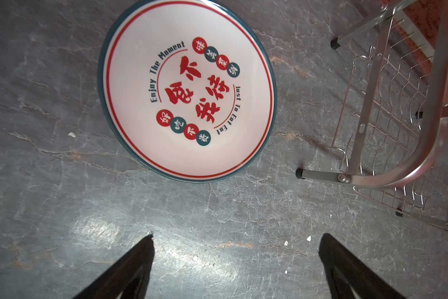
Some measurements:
What is the depth gap between the gripper fingertips and the top plate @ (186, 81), along the approach direction only? Round it. Don't use digits. Fifteen centimetres.
To get my fingers lined up with the top plate, which way and how far do I move sideways? Round it. Don't use digits. Left by six centimetres.
Looking at the wrist feed, should the fingers be moved up or down to point at the top plate? Up.
